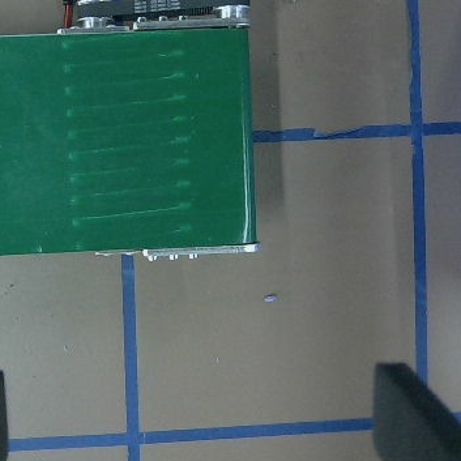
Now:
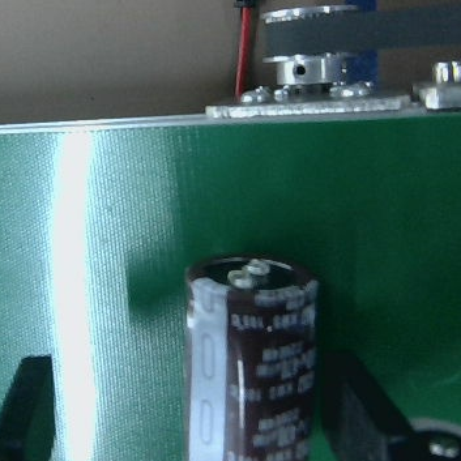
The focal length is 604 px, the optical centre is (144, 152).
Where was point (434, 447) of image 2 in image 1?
on the gripper
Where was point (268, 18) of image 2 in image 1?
[79, 3]
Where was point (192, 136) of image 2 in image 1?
[51, 40]
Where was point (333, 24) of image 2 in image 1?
[103, 5]
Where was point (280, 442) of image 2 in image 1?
on the gripper
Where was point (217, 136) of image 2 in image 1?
[61, 40]
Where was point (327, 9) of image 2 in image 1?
[101, 0]
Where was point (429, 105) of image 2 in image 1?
[134, 29]
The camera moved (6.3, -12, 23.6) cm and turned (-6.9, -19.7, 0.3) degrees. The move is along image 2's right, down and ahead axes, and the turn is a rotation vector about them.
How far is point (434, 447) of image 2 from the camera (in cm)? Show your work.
In image 1: it moves with the camera, so can't triangulate
Depth ≈ 10.4 cm
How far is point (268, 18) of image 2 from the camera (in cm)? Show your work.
In image 1: (79, 3)
Lens distortion: small
Corrected for the turn = (79, 3) rotated by (6.9, 19.7, -0.3) degrees = (290, -82)
Disparity in y = -82 - 18 = -100 px
Pixels from centre = -82 - 152 = -234 px
Depth = (focal length · move down - pixels from centre · move ahead) / disparity = (604 · (-12) - (-234) · 23.6) / (-100) = (-7248 - (-5522.4)) / (-100) = -1725.6 / (-100) = 17.3 cm
